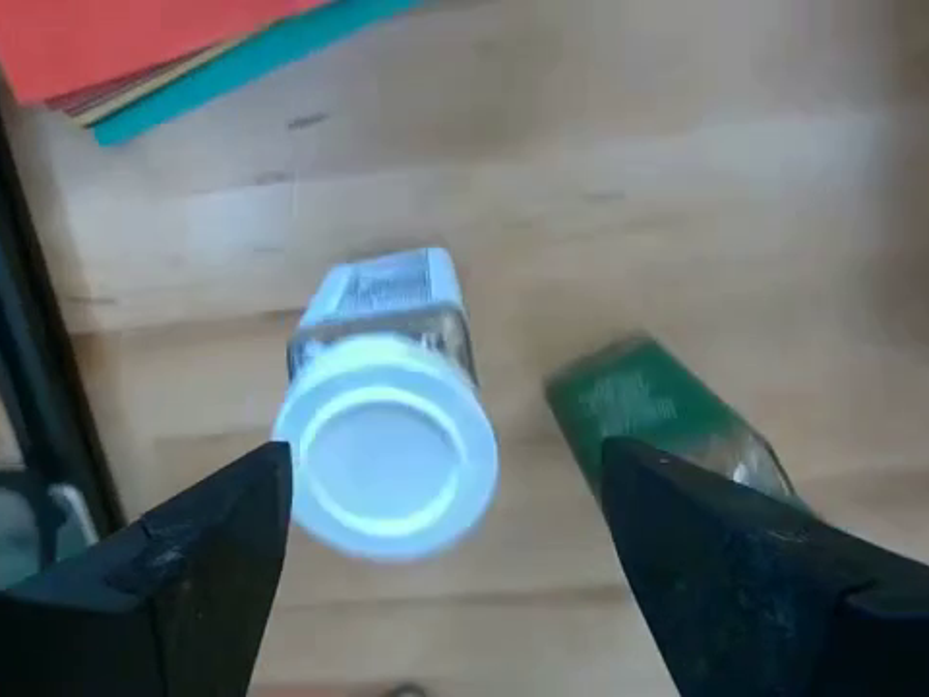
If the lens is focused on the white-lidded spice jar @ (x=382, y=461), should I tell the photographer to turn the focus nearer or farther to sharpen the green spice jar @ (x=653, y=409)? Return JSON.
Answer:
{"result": "farther"}
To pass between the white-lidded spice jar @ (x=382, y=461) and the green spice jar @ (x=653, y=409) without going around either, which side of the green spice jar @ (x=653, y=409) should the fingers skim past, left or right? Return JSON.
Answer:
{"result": "left"}
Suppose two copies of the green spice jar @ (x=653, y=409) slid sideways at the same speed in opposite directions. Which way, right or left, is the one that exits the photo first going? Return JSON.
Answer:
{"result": "right"}
